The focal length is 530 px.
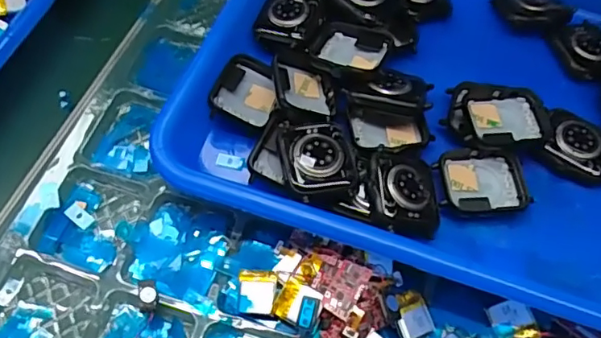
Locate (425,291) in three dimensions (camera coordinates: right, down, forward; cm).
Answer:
(6.0, 5.9, 25.8)

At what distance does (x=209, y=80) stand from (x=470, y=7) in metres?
0.179

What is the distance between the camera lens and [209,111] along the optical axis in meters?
0.277

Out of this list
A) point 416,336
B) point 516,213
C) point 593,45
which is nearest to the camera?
point 416,336

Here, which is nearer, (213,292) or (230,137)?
(213,292)

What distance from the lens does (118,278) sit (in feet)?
0.835

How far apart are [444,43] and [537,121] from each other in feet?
0.249

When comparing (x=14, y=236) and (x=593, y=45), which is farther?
(x=593, y=45)

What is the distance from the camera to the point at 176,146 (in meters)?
0.258

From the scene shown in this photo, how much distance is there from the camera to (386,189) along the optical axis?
0.257 m

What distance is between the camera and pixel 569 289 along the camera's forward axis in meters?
0.257

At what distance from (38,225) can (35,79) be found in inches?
4.41

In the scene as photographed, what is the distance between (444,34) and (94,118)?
21.4cm

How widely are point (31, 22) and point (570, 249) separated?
32.6cm

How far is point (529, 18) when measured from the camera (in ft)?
1.093

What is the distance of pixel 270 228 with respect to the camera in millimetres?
265

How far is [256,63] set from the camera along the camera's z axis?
0.301 m

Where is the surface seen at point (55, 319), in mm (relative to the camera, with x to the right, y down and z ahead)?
(-113, 70, 248)

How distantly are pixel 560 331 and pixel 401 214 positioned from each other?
3.49 inches

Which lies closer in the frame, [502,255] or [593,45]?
[502,255]

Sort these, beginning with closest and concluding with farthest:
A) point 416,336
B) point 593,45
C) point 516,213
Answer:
point 416,336 → point 516,213 → point 593,45

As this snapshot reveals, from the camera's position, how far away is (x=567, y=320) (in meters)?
0.251

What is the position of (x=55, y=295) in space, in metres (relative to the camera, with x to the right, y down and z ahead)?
(-0.117, 0.061, 0.255)
